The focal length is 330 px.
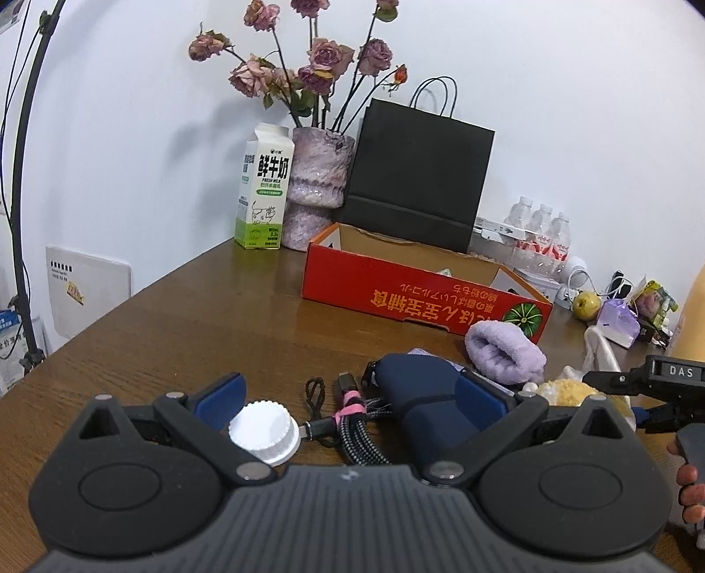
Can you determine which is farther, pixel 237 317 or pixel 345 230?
pixel 345 230

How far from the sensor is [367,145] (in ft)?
1.866

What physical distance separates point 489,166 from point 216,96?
26.01 inches

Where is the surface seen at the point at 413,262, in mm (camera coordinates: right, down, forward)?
(117, -58, 597)

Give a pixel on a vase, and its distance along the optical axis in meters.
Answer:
(315,185), 0.578 meters

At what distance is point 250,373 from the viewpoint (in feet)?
0.802

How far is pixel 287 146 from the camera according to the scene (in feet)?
1.774

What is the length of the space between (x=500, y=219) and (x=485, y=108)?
0.269m

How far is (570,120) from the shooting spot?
1.994ft

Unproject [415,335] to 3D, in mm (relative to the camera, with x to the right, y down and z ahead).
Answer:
(75, 48, 374)

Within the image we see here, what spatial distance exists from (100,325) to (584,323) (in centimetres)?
84.6

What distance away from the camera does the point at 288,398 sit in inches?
8.97

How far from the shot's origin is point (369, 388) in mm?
257

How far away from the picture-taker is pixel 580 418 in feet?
0.233

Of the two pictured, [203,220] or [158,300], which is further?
[203,220]

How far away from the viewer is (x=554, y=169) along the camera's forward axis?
0.656 m

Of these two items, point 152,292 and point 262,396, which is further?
point 152,292

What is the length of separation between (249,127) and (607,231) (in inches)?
38.02
